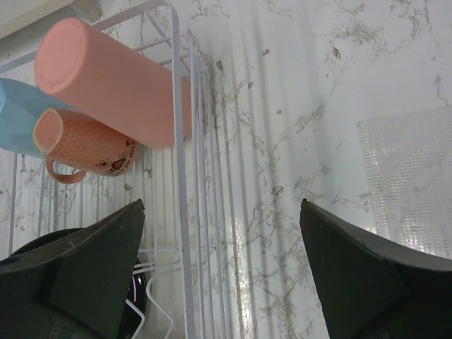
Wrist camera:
### how far is the light blue cup in front of gripper along the direction its pointing
1: 15 centimeters 2: 10 centimeters
1

### Left or right of the gripper: the light blue cup?
1: left 2: right
1

